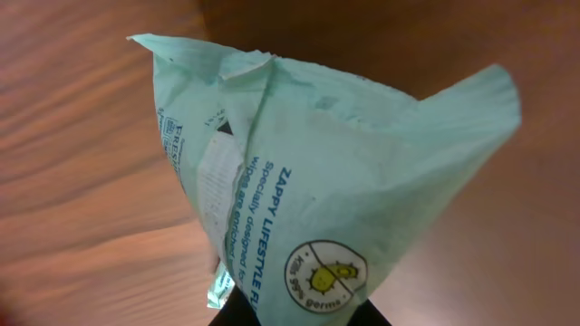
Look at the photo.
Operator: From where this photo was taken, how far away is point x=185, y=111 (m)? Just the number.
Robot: 0.078
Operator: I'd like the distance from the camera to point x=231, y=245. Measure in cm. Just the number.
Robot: 6.3
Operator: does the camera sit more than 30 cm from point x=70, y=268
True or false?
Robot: false
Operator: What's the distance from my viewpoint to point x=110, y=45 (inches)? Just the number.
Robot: 4.1
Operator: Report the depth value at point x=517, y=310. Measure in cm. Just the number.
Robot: 12.9
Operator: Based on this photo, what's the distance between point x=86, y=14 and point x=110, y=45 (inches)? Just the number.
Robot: 0.5
